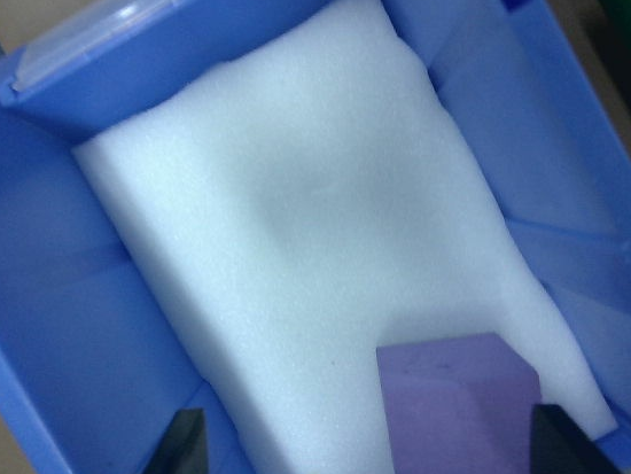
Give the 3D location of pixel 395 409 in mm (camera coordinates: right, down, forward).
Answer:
(32, 69, 212)

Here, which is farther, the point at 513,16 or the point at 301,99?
the point at 301,99

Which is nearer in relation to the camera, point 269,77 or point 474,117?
point 474,117

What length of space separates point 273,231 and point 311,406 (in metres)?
0.088

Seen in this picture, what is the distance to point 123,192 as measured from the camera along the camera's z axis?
0.863 feet

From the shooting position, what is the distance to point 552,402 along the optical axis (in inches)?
9.97

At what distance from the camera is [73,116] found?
9.64 inches

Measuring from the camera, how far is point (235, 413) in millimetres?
266

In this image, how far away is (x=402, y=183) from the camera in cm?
25.1

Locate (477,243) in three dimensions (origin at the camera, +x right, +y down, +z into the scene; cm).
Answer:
(7.7, 0.3, 25.1)

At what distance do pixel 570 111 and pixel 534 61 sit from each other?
1.8 cm

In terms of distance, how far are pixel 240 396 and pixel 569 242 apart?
0.168 meters

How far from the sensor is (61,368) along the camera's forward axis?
189mm

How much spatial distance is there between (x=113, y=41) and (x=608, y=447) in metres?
0.284

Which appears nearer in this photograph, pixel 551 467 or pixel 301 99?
pixel 551 467

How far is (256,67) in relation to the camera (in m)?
0.253

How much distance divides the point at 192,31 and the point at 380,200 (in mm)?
112

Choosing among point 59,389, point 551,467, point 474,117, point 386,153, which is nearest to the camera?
point 551,467

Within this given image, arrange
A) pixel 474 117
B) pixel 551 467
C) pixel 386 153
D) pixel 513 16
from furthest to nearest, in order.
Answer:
pixel 386 153 → pixel 474 117 → pixel 513 16 → pixel 551 467

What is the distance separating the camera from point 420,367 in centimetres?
22.7

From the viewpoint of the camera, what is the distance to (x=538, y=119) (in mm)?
166

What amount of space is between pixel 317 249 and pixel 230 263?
1.71 inches

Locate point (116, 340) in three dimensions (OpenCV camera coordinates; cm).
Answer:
(-8.3, 4.3, 22.4)
